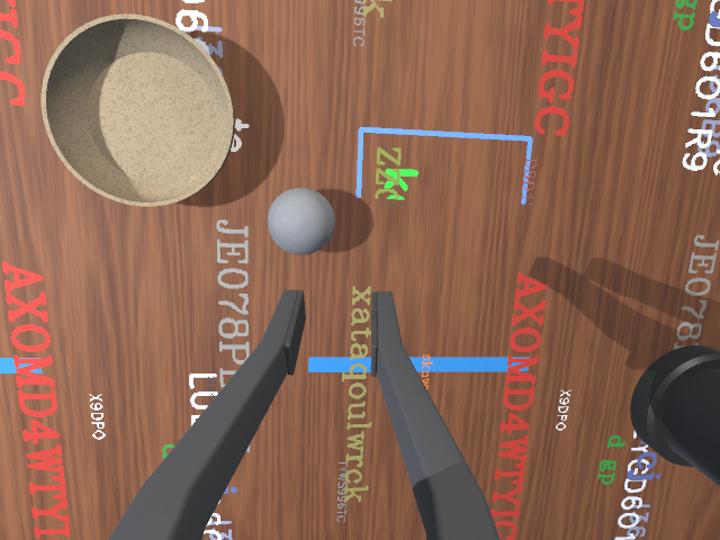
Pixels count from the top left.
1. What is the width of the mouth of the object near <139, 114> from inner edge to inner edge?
approx. 9 centimetres
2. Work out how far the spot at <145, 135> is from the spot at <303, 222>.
approx. 11 centimetres
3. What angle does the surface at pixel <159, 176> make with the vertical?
approx. 90 degrees
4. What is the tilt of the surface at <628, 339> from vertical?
approx. 90 degrees
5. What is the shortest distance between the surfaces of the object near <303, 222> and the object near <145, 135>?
approx. 3 centimetres
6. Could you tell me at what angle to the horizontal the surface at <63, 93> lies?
approx. 69 degrees
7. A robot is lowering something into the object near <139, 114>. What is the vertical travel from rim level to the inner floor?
approx. 2 centimetres
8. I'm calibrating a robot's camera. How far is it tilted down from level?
approx. 77 degrees
